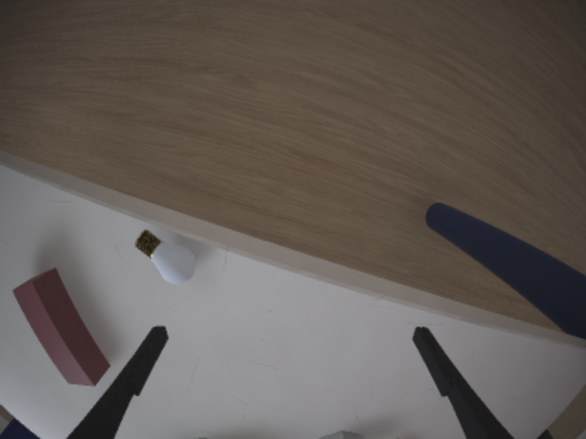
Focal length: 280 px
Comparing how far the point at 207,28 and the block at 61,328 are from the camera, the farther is the point at 207,28.
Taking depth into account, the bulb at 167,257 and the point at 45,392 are 13.7 in apart.
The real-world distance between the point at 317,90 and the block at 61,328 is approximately 29.5 in.
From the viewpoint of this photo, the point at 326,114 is 28.3 in away.
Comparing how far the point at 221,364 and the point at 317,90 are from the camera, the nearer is the point at 221,364.
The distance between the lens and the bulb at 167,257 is 4.9 in.
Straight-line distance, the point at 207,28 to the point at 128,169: 19.9 in.
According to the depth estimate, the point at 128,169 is 30.5 in from the camera.
